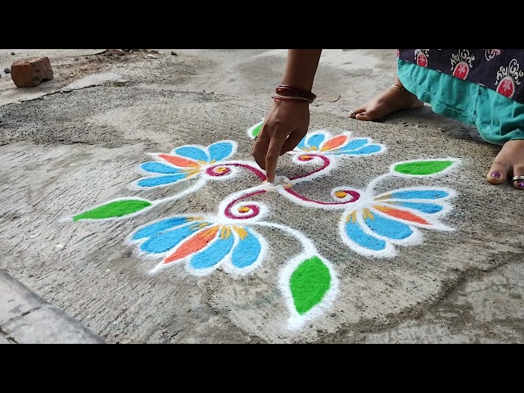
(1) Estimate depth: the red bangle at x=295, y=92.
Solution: 111.3 cm
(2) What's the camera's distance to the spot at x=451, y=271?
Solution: 101.9 cm
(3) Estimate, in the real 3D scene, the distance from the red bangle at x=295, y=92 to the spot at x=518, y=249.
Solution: 39.3 cm
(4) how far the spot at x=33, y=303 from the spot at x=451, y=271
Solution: 55.9 cm
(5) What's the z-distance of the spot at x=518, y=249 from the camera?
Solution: 104.9 cm
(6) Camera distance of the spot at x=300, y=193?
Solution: 121.7 cm
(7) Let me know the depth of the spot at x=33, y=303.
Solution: 96.1 cm
